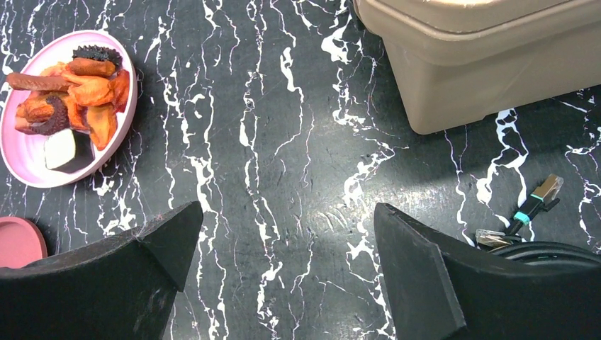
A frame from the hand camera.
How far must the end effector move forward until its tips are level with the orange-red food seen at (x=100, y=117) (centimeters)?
19.5 centimeters

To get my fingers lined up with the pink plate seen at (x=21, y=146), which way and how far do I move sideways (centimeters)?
left: 33.8 centimeters

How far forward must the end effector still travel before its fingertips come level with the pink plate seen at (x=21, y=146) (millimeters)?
191 millimeters

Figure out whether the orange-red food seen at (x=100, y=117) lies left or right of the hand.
left

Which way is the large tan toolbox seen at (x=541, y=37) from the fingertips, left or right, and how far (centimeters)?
right: 9.7 centimeters

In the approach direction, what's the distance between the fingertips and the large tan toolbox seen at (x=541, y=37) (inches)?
1.1 inches

